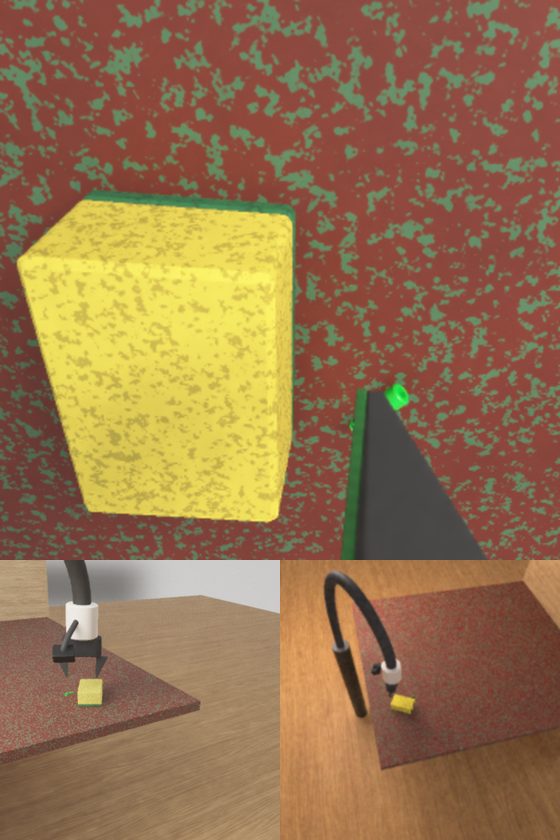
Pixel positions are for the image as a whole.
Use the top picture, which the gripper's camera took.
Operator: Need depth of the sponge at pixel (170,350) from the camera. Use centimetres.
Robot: About 15.1 centimetres
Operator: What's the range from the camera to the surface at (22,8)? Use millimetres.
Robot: About 152 millimetres
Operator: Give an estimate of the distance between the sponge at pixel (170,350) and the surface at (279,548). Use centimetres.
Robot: About 15.0 centimetres
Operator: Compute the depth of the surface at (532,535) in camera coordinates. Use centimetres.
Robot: About 23.5 centimetres
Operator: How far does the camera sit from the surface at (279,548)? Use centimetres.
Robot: About 25.9 centimetres
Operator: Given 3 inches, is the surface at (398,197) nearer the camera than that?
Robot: No
